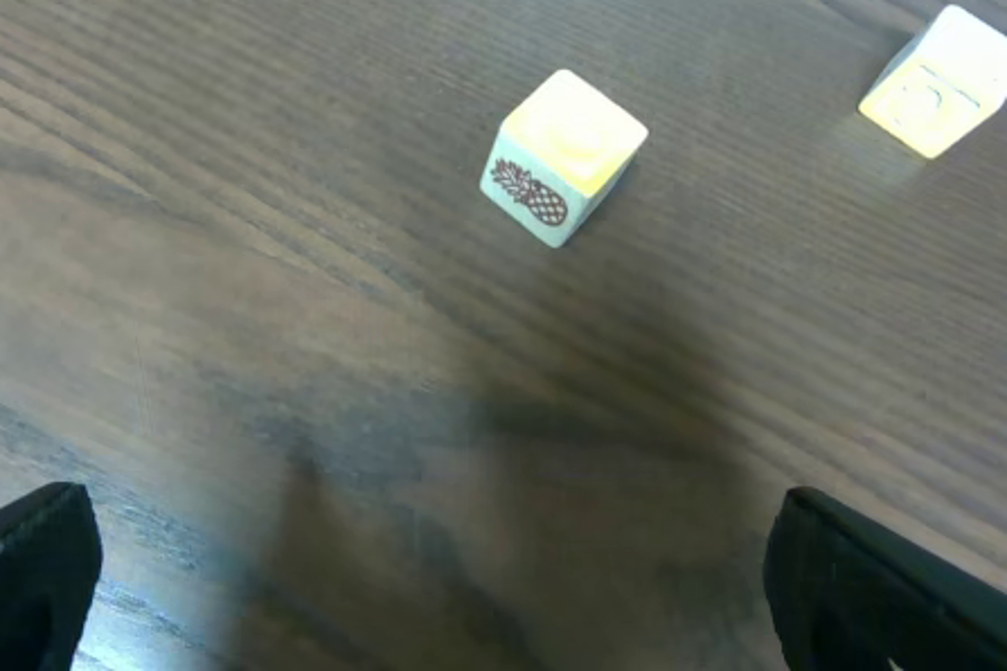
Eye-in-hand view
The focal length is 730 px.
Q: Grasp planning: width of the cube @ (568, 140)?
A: 3.1 centimeters.
